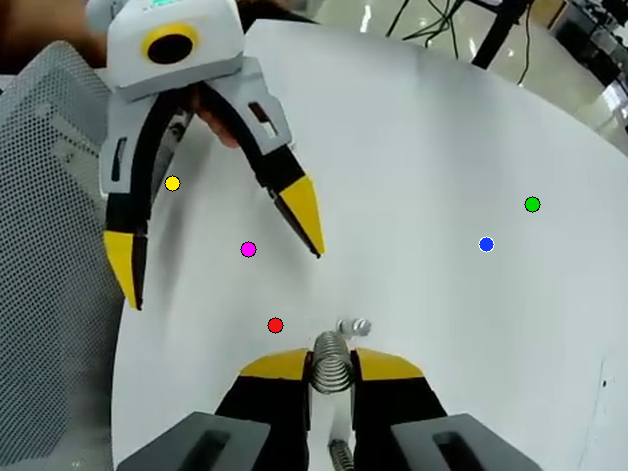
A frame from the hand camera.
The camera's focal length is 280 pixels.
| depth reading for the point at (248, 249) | 23 cm. |
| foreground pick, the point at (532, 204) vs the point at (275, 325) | The point at (275, 325). |
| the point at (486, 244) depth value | 24 cm. |
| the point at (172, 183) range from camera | 25 cm. |
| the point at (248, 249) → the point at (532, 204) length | 32 cm. |
